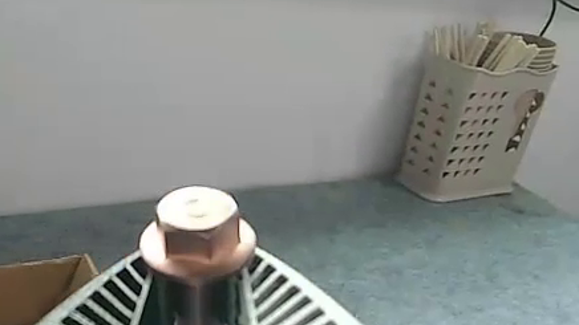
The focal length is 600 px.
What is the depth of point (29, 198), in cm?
53.4
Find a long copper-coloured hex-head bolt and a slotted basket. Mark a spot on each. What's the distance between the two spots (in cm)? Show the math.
Long copper-coloured hex-head bolt: pixel (197, 244), depth ≈ 11.4 cm
Slotted basket: pixel (477, 114), depth ≈ 63.7 cm
Gap in the image plane ≈ 29.7 cm
Depth gap = 63.7 − 11.4 = 52.3 cm
Straight-line distance = √(gap in the image plane² + depth gap²) = √(29.7² + 52.3²) = 60.1 cm
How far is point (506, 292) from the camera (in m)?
0.533
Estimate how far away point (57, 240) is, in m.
0.507
